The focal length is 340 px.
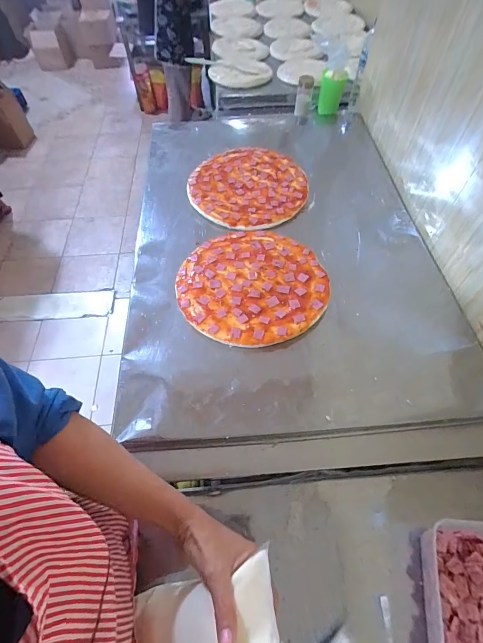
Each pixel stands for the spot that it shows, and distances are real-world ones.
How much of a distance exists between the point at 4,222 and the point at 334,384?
2.32m

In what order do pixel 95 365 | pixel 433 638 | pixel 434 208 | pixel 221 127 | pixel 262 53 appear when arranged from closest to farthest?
pixel 433 638 < pixel 434 208 < pixel 221 127 < pixel 262 53 < pixel 95 365

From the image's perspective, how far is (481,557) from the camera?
0.43 metres

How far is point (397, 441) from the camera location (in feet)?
1.69

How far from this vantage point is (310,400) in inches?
20.12

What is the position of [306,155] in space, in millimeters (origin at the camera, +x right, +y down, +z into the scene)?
(225, -573, 1157)

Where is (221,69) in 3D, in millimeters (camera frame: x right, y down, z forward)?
(-71, -905, 1205)

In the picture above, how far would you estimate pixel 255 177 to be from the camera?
82.3 centimetres

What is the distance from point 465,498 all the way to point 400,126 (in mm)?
773

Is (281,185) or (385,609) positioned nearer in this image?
(385,609)

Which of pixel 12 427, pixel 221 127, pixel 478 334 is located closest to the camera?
pixel 12 427

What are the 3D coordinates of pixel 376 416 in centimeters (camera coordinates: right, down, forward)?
(19.8, 14.0, 49.5)

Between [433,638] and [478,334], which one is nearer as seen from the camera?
[433,638]

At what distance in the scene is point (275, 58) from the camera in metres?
1.26

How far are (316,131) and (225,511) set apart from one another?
1079 mm

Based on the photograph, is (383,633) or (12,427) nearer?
(12,427)

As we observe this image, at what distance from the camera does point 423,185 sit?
2.375 ft

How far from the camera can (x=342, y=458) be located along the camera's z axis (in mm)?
494

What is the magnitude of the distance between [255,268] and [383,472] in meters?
0.42

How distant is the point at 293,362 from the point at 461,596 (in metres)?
0.36

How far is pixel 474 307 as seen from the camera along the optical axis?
0.58 meters

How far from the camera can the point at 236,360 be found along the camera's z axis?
562mm

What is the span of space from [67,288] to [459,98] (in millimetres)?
1653
